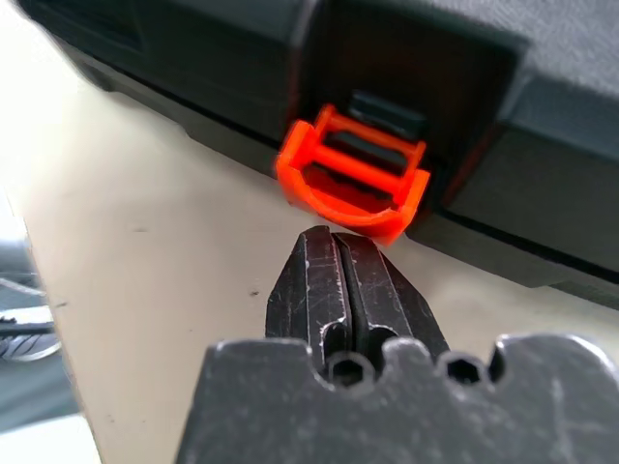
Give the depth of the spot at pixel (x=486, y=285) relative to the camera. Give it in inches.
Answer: 4.2 in
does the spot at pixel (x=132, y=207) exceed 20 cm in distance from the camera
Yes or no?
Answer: no
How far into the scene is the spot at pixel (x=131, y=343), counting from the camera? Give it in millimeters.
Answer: 104 mm
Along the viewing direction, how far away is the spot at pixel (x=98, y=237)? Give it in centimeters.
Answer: 11.6 cm
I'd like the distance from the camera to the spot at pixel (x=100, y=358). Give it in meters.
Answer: 0.103 m
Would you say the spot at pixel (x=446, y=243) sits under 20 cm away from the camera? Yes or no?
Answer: yes
